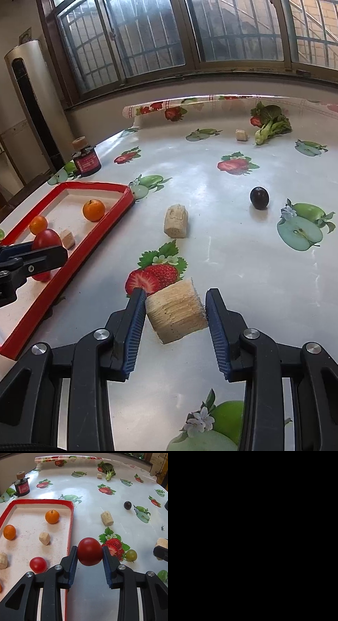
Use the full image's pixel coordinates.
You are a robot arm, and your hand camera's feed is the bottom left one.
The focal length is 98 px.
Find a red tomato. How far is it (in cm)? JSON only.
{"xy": [89, 551], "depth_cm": 10.4}
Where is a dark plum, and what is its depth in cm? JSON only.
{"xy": [127, 505], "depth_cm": 30.8}
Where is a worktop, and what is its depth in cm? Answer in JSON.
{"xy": [88, 501], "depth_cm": 31.7}
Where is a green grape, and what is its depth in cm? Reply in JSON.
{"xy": [131, 555], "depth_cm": 18.7}
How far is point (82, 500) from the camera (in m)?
0.317
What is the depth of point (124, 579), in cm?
6.2
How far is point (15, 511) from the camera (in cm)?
24.7
